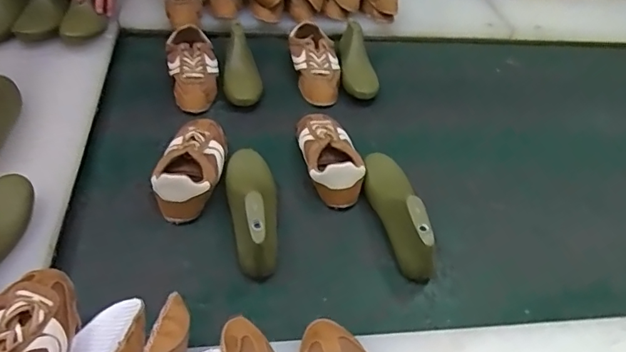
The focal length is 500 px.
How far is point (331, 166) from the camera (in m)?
0.894
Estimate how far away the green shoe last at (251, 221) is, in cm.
80.6
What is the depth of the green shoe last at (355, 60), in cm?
117.2
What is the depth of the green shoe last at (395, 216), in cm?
81.8
